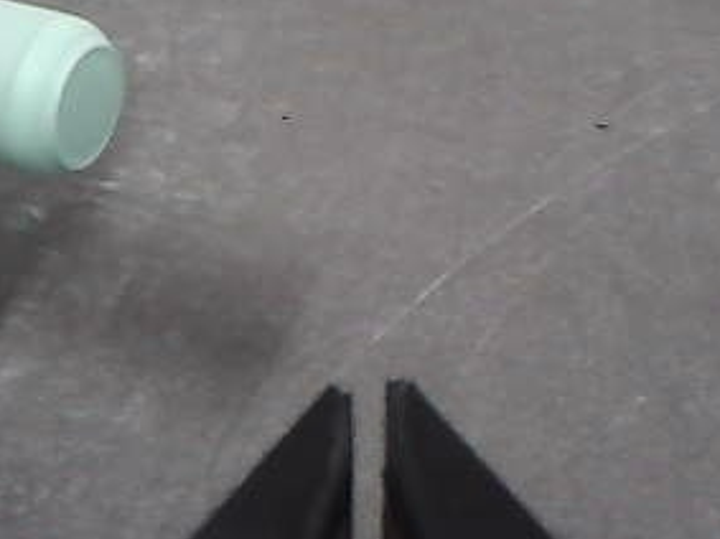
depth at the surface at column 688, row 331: 0.356 m
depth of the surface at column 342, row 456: 0.107 m
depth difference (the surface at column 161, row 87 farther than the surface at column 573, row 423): 0.129 m
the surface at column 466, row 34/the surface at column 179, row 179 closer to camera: the surface at column 179, row 179
